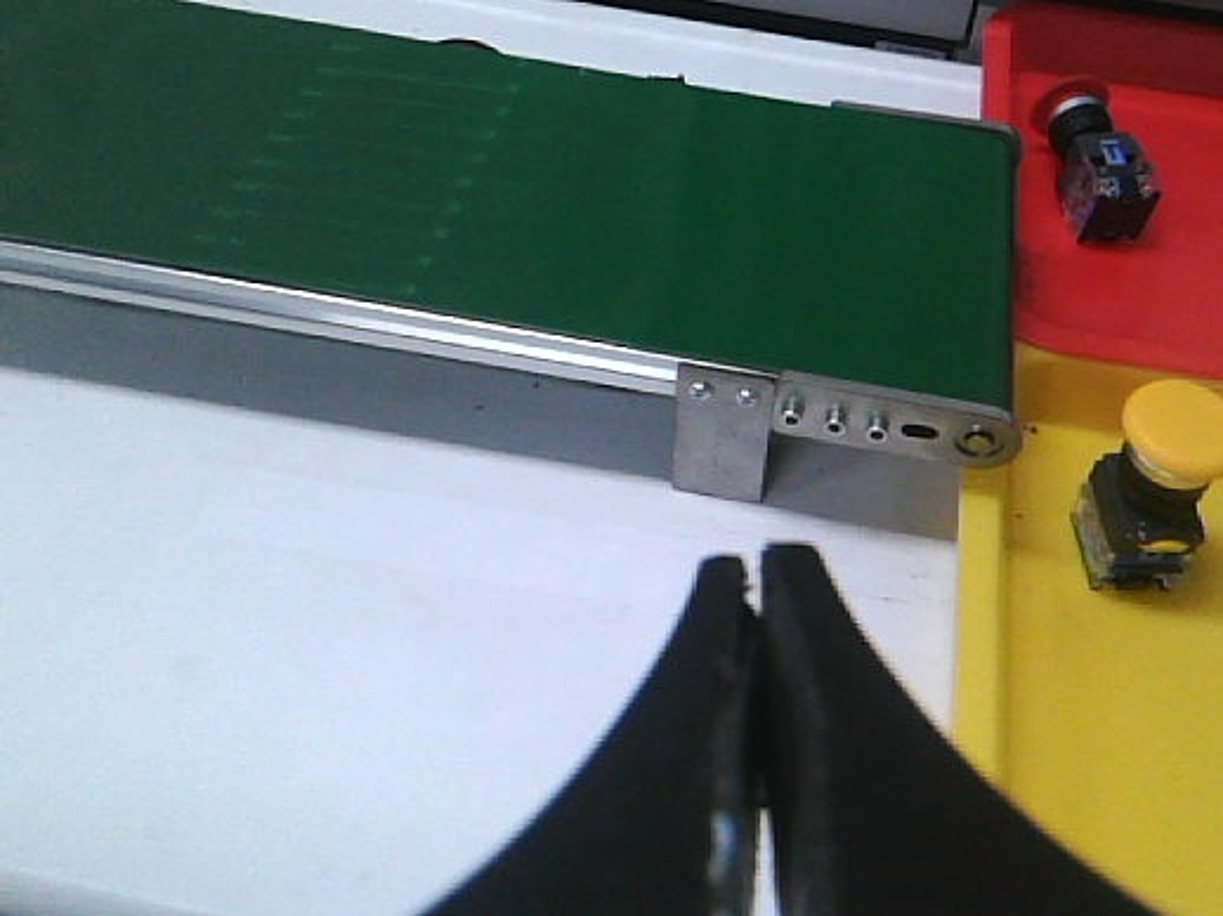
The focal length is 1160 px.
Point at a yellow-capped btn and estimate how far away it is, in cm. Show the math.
Location: (1136, 518)
Opposite edges: (1107, 585), (1205, 388)
Size in pixels = √((1205 - 1107)² + (585 - 388)²) = 220 px
True size ≈ 7.7 cm
Distance = focal length · true size / size in pixels = 1160 · 7.7 / 220 = 40.6 cm
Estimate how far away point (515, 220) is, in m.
0.421
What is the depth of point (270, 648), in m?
0.376
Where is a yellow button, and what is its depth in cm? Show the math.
Location: (1184, 428)
Opposite edges: (1160, 384), (1208, 481)
Size in pixels = √((1208 - 1160)² + (481 - 384)²) = 108 px
True size ≈ 3.5 cm
Distance = focal length · true size / size in pixels = 1160 · 3.5 / 108 = 37.6 cm
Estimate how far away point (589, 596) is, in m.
0.397
